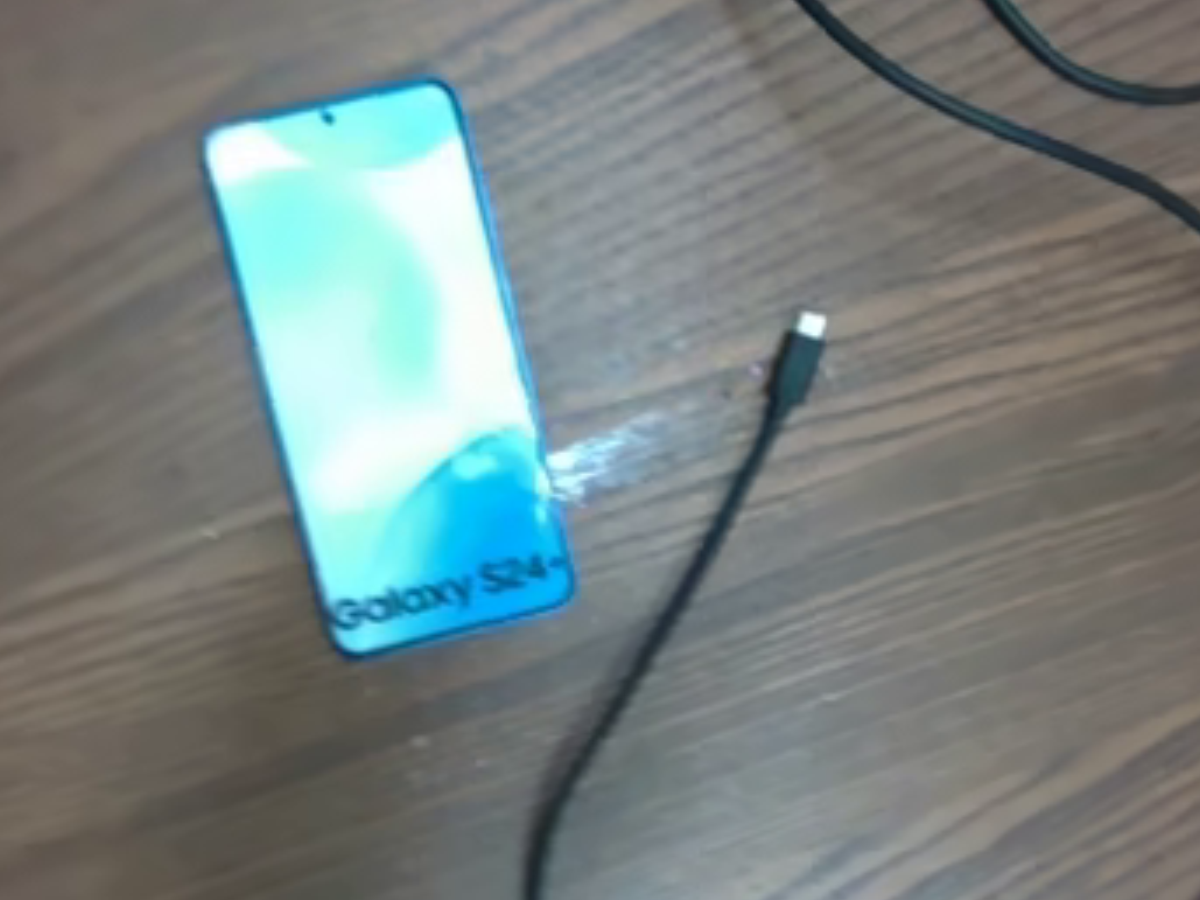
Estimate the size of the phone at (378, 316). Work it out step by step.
Actual size ≈ 15.6 cm
Edge pixels: (325, 102), (457, 632)
Size in the image = √((457 - 325)² + (632 - 102)²) = 546 px
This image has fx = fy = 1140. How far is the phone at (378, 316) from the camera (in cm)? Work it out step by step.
Depth = focal length · actual size / size in the image = 1140 · 15.6 / 546 = 32.6 cm
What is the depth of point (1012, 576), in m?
0.365
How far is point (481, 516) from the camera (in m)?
0.338
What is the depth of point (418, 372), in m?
0.332
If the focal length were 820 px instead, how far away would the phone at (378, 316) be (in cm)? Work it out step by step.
Depth = focal length · actual size / size in the image = 820 · 15.6 / 546 = 23.4 cm
